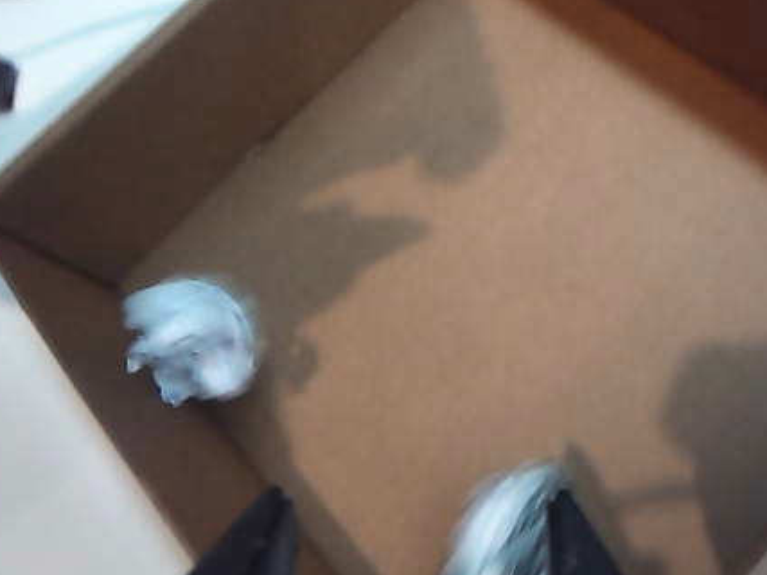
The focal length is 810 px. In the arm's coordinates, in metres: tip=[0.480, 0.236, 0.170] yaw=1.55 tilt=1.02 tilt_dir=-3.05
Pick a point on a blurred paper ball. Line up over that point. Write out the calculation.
Blurred paper ball: pixel (500, 552)
Where the gripper would land: (547, 568)
Offset right in the image: about -0.010 m
Offset up in the image: about 0.003 m
Image right, in the arm's axes = (cos(yaw), sin(yaw)) = (cos(1.55), sin(1.55)) = (0.021, 1.000)
Image up, in the arm's axes = (-sin(yaw), cos(yaw)) = (-1.000, 0.021)
Move = offset right * image right + offset up * image up = -0.010 * (0.021, 1.000) + 0.003 * (-1.000, 0.021) = (-0.003, -0.010) m
Target = tip + move = (0.480, 0.236) + (-0.003, -0.010) = (0.477, 0.226) m
Length of the move = sqrt((-0.003)^2 + (-0.010)^2) = 0.010 m
Lined up before the move (within 0.02 m)? 0.010 < 0.02, so yes
